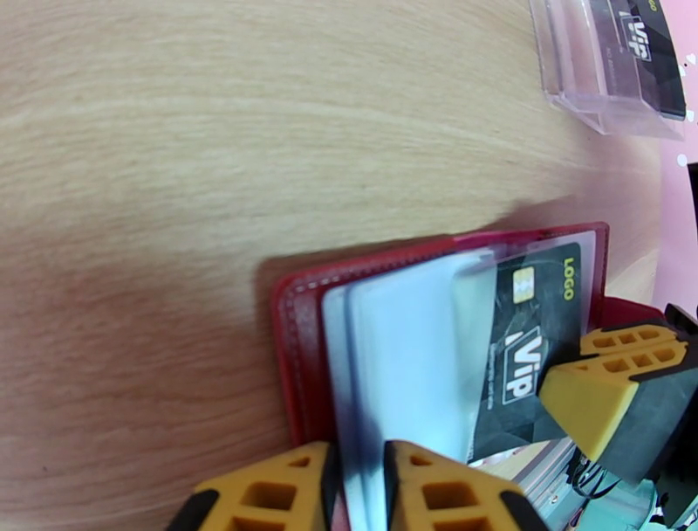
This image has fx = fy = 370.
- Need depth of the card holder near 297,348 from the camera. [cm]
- Its depth is about 8.0 centimeters.
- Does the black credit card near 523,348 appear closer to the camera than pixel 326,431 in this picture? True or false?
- False
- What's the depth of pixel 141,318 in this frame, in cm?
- Depth: 6.3 centimeters.
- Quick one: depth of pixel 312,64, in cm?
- 7.3 centimeters or so.
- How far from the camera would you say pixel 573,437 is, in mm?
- 107 millimeters.
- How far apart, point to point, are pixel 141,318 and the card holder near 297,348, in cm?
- About 3.5 centimeters, straight-line.
